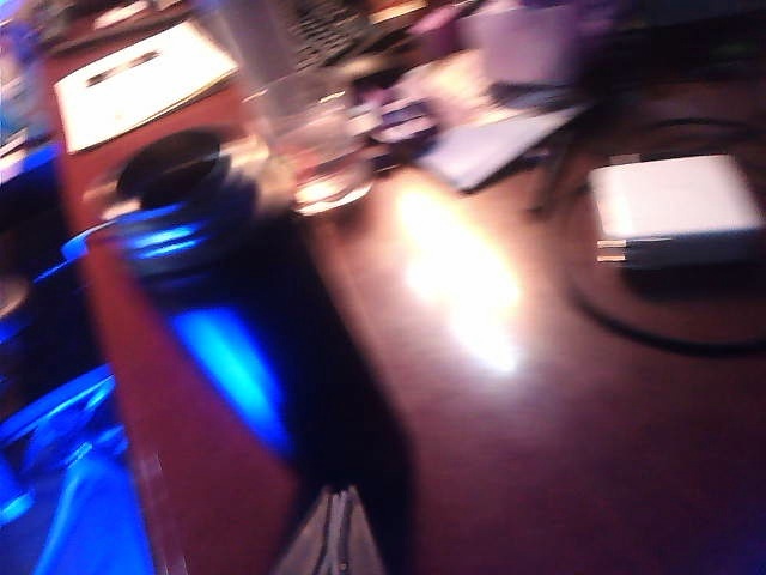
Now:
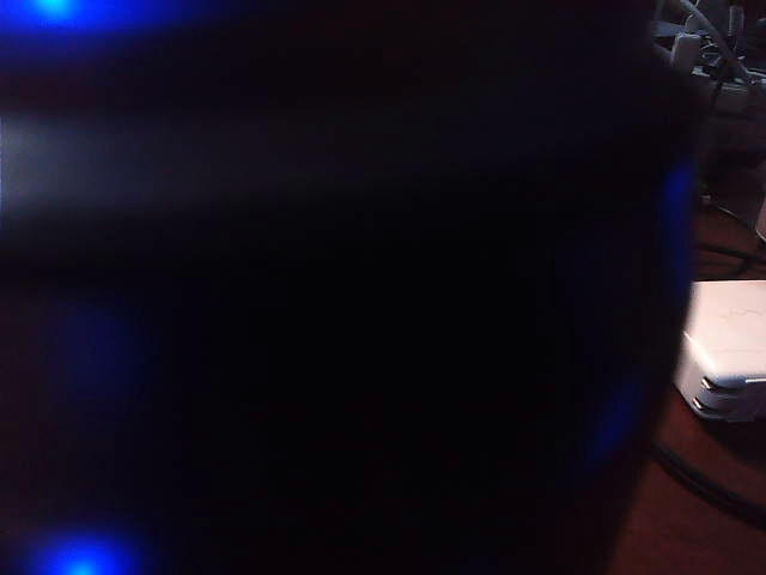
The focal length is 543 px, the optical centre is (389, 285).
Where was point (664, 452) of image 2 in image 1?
[578, 289]
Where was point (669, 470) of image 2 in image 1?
[576, 301]
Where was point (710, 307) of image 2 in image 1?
[652, 183]
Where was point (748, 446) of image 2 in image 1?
[646, 285]
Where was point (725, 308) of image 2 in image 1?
[665, 183]
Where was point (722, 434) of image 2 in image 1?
[631, 277]
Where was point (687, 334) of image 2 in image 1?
[619, 207]
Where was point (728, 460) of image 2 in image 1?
[624, 295]
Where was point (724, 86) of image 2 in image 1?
out of view
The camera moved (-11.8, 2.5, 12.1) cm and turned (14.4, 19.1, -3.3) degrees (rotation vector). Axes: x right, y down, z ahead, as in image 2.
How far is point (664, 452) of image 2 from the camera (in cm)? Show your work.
Match in image 1: (578, 289)
Lens distortion: small
Corrected for the turn = (578, 289) rotated by (-14.4, -19.1, 3.3) degrees = (388, 431)
Parallax in x = 388 - 664 = -276 px
Pixels from centre = 388 - 389 = -1 px
Depth = (focal length · move right - pixels from centre · move ahead) / parallax = (543 · (-11.8) - (-1) · 12.1) / (-276) = (-6407.4 - (-12.1)) / (-276) = -6395.3 / (-276) = 23.2 cm
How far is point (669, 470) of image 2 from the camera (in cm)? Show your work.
Match in image 1: (576, 301)
Lens distortion: small
Corrected for the turn = (576, 301) rotated by (-14.4, -19.1, 3.3) degrees = (386, 443)
Parallax in x = 386 - 669 = -283 px
Pixels from centre = 386 - 389 = -3 px
Depth = (focal length · move right - pixels from centre · move ahead) / parallax = (543 · (-11.8) - (-3) · 12.1) / (-283) = (-6407.4 - (-36.3)) / (-283) = -6371.1 / (-283) = 22.5 cm
